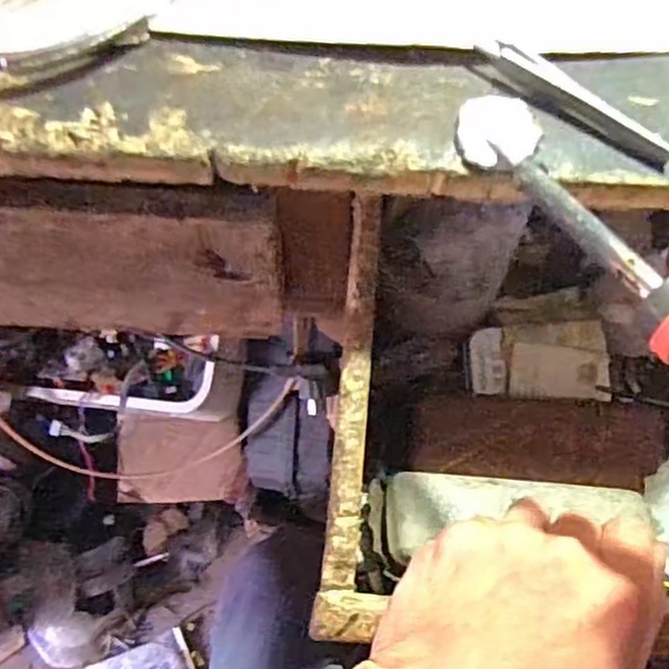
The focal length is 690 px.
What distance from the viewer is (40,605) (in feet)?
2.967

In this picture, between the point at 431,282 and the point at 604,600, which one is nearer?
the point at 604,600

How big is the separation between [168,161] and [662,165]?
7.58 inches

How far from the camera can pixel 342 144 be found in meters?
0.278

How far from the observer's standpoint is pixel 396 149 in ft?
0.916

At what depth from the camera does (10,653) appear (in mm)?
893

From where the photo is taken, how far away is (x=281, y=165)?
277 millimetres

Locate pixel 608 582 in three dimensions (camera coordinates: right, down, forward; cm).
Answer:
(10.2, 9.2, 24.0)

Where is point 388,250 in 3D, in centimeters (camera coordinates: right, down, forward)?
(3.4, -4.5, 41.0)

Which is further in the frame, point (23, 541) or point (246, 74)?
point (23, 541)

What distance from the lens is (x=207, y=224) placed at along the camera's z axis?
363 mm

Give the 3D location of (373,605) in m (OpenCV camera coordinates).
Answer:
(0.018, 0.118, 0.283)

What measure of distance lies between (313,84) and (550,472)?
0.796ft

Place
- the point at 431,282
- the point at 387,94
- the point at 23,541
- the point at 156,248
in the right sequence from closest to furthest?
the point at 387,94 < the point at 156,248 < the point at 431,282 < the point at 23,541

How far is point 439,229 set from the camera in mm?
404

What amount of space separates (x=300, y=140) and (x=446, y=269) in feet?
0.527

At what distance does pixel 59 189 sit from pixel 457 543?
23.9 centimetres

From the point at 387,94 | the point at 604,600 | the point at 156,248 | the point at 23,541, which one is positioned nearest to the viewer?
the point at 604,600

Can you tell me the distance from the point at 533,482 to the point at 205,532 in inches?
28.66

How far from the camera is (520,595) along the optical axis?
244 mm

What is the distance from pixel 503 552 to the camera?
0.832 ft

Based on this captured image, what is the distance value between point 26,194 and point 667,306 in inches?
11.00
